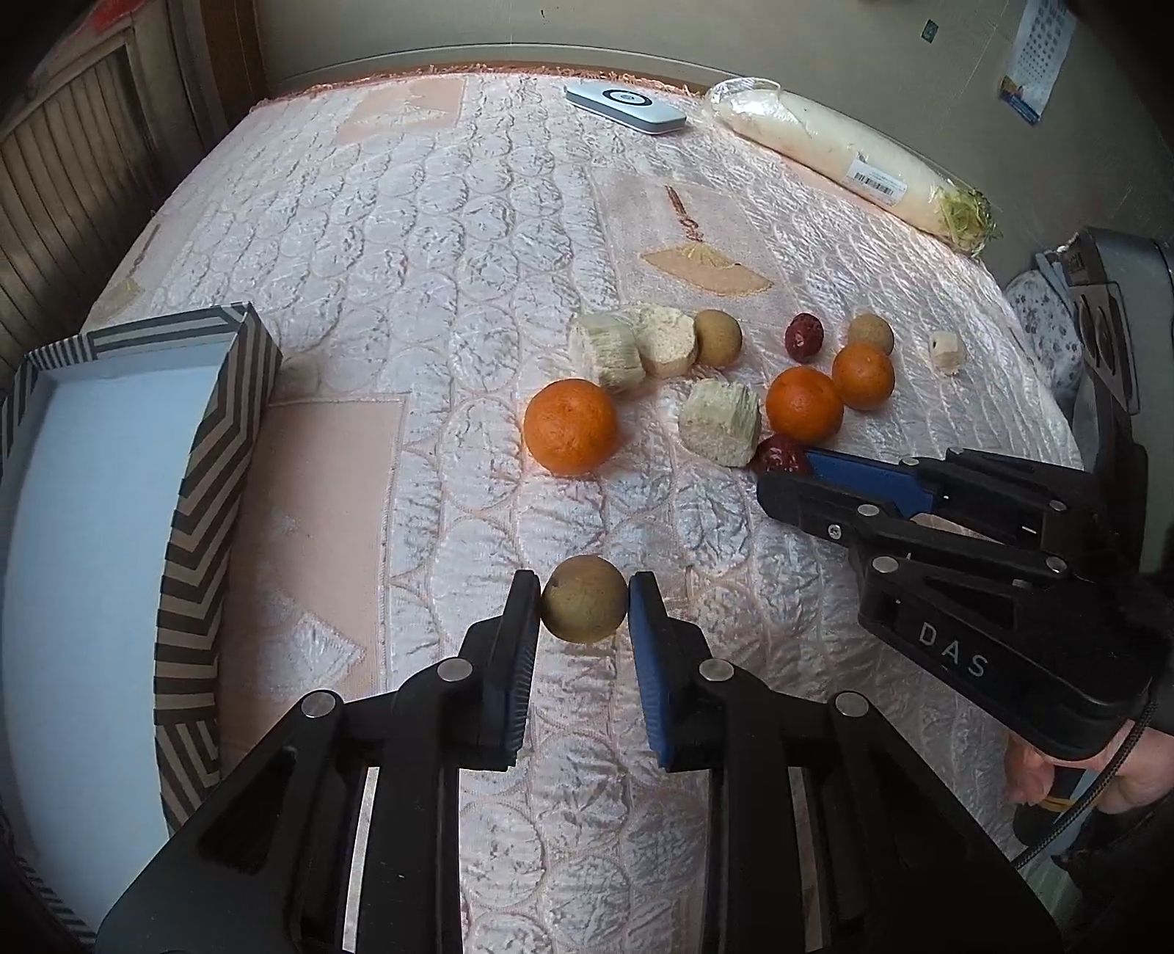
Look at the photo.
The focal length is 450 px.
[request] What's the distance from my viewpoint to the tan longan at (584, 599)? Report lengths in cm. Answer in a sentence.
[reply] The camera sees the tan longan at (584, 599) at a depth of 11.2 centimetres.
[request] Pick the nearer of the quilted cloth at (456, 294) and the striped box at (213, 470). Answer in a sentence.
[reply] Of the quilted cloth at (456, 294) and the striped box at (213, 470), the lower depth value goes to the striped box.
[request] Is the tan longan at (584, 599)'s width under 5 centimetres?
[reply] yes
